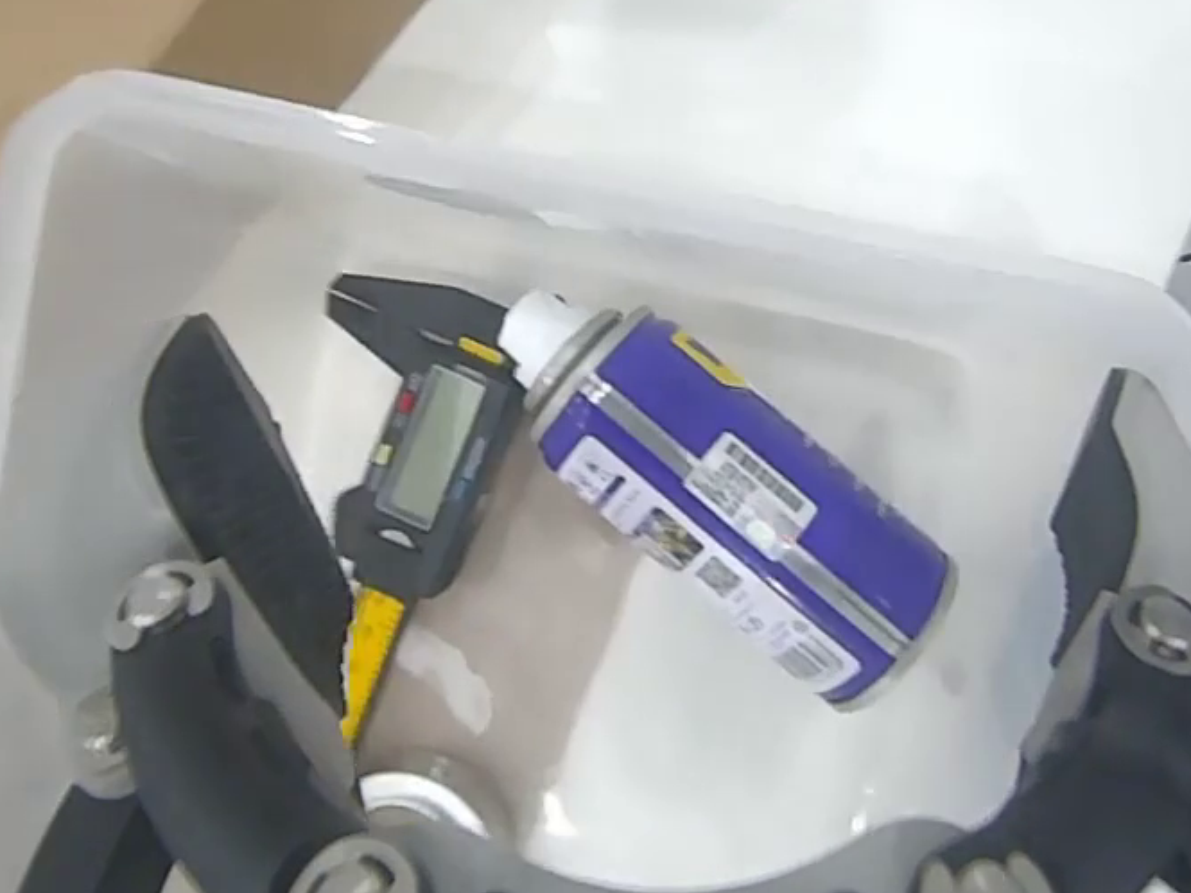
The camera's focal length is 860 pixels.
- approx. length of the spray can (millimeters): 112
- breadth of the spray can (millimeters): 42
